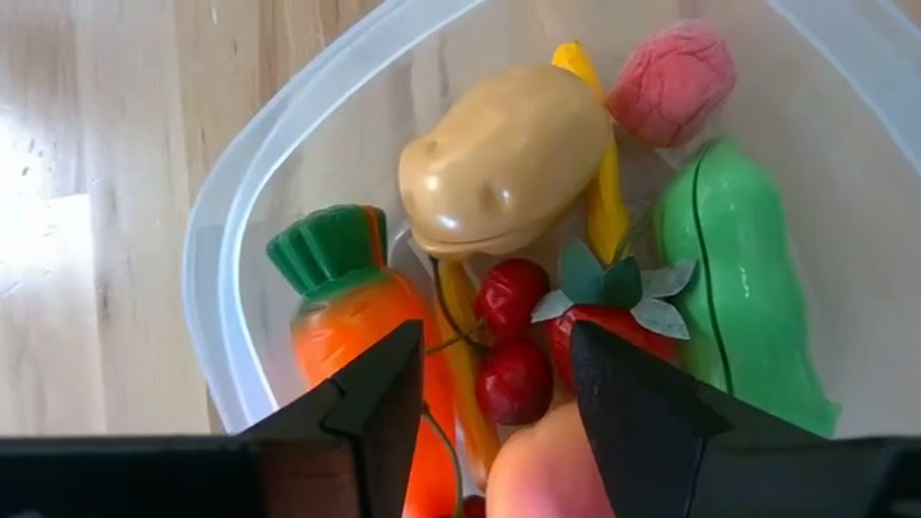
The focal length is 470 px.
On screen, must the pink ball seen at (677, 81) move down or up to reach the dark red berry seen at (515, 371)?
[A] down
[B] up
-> [A] down
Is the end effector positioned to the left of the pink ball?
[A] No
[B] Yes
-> [B] Yes
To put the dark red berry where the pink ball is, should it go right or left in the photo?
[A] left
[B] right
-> [B] right
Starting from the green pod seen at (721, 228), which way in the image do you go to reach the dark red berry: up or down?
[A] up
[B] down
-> [B] down
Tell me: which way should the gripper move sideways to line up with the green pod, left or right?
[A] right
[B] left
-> [A] right
